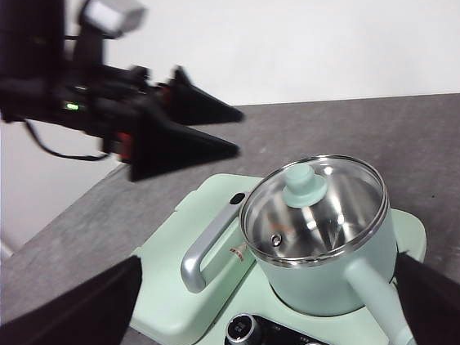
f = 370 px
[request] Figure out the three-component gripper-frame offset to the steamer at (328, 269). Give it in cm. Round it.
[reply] 5 to the right, 13 down and 18 forward
